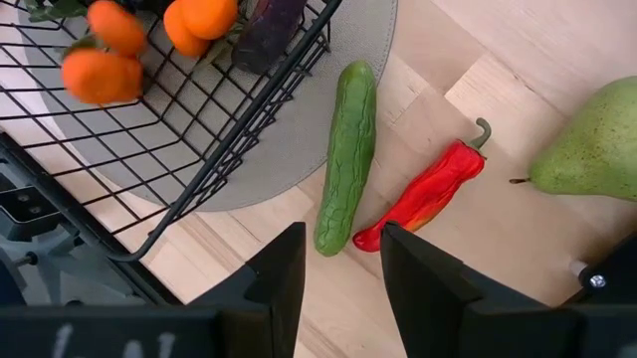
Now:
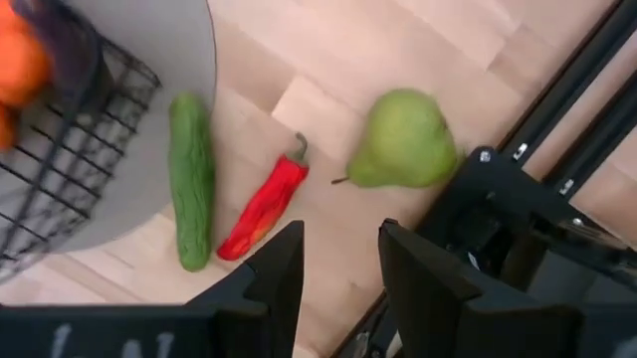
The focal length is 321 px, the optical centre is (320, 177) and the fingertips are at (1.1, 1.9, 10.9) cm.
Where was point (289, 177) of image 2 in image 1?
[466, 166]
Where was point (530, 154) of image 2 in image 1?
out of view
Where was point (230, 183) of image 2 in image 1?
[381, 166]
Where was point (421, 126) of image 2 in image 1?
out of view
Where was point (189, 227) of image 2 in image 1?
[340, 204]
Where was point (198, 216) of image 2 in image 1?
[350, 194]
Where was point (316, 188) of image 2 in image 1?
[485, 186]
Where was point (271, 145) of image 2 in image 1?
[437, 130]
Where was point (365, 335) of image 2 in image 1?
out of view
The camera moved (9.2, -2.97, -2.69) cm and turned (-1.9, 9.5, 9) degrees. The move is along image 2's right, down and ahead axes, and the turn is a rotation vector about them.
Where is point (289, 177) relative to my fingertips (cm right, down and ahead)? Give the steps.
Match in image 1: (466, 166)
Lens distortion: small
Without the rotation = (466, 166) rotated by (1.9, -9.5, -9) degrees = (402, 139)
Disparity in x = 402 − 289 = 113 px
Pixels from centre = 402 − 320 = 82 px
Depth = (focal length × move right − pixels from centre × move ahead) ÷ disparity = (321 × 9.2 − 82 × (-2.69)) ÷ 113 = (2953.2 − (-220.58)) ÷ 113 = 3173.78 ÷ 113 = 28.1 cm
Right of the camera = (x − centre x) × depth ÷ focal length = (289 − 320) × 28.1 ÷ 321 = -2.7 cm
Down from the camera = (y − centre y) × depth ÷ focal length = (177 − 177) × 28.1 ÷ 321 = 0.0 cm
From the fingertips = (right, down, depth) − fingertips = (-2.7, 0.0, 28.1) − (1.1, 1.9, 10.9) = (-3.8, -1.9, 17.2) cm
Is that point where the fingertips would close? no
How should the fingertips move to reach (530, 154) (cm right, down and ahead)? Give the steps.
Match in image 1: out of view, so can't triangulate
Depth ≈ 27.9 cm
Right of the camera = (x − centre x) × depth ÷ focal length = (530 − 320) × 27.9 ÷ 321 = 18.3 cm
Down from the camera = (y − centre y) × depth ÷ focal length = (154 − 177) × 27.9 ÷ 321 = -2.0 cm
From the fingertips = (right, down, depth) − fingertips = (18.3, -2.0, 27.9) − (1.1, 1.9, 10.9) = (17.2, -3.9, 17.0) cm
Is that point where the fingertips would close? no
